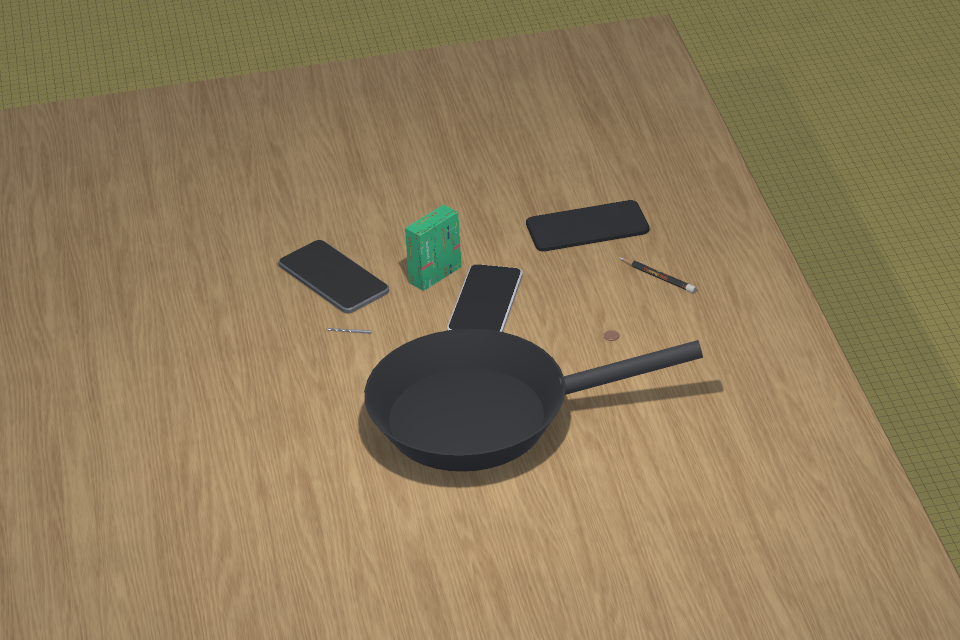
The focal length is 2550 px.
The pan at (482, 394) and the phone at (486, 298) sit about 0.19 m from each other.
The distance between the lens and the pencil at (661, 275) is 3.26 m.
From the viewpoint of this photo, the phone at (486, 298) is 3.24 m away.
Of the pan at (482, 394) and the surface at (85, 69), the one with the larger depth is the surface at (85, 69).
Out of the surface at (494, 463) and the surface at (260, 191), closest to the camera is the surface at (494, 463).
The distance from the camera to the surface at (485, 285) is 3.26 m.
